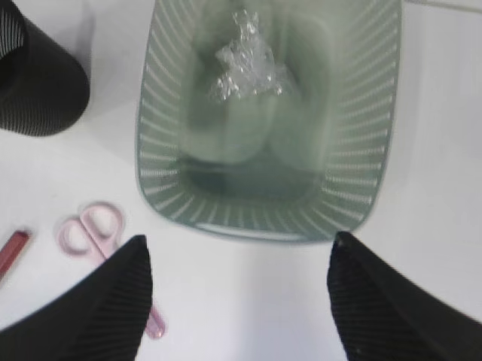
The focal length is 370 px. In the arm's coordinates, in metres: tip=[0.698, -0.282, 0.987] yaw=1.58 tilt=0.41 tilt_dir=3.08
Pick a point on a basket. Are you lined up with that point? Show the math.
Basket: pixel (264, 219)
Going straight down, the gripper lands at: (228, 193)
Gap right in the image ≈ 0.025 m
Gap up in the image ≈ -0.015 m
Image right, in the arm's axes = (cos(yaw), sin(yaw)) = (cos(1.58), sin(1.58)) = (-0.009, 1.000)
Image up, in the arm's axes = (-sin(yaw), cos(yaw)) = (-1.000, -0.009)
Move = gap right × image right + gap up × image up = 0.025 × (-0.009, 1.000) + (-0.015) × (-1.000, -0.009) = (0.015, 0.025) m
New position = tip + move = (0.698, -0.282) + (0.015, 0.025) = (0.713, -0.257) m
Length of the move = √(0.015² + 0.025²) = 0.029 m
Lined up (within 0.02 m)? 0.029 ≥ 0.02, so no
